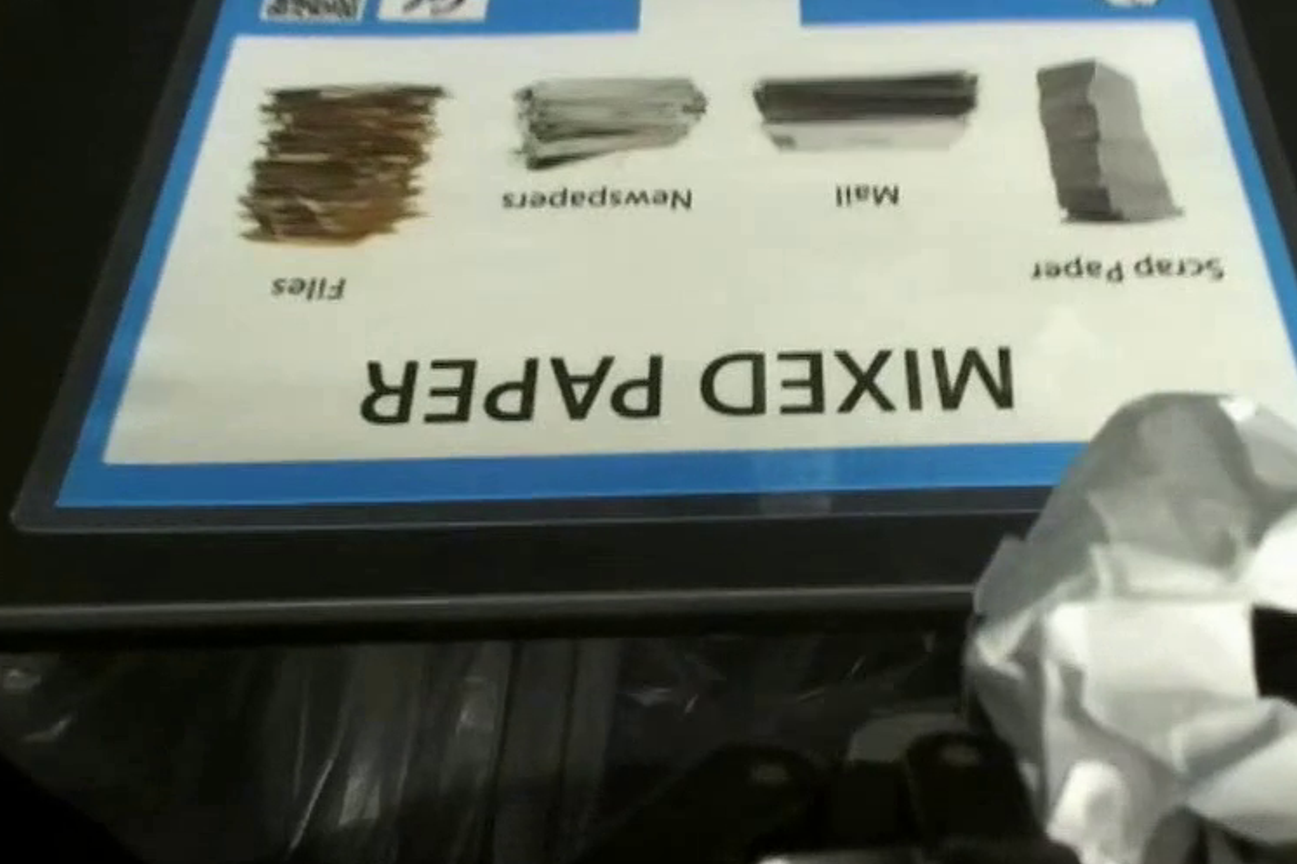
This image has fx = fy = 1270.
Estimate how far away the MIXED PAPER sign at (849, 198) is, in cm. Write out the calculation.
True size: about 29.6 cm
Edge pixels: (127, 210), (1292, 191)
Size in the image = sqrt((1292 - 127)^2 + (210 - 191)^2) = 1165 px
Depth = focal length * true size / size in the image = 1270 * 29.6 / 1165 = 32.3 cm
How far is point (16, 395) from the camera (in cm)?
28.9
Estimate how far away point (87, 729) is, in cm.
37.9
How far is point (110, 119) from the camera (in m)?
0.338
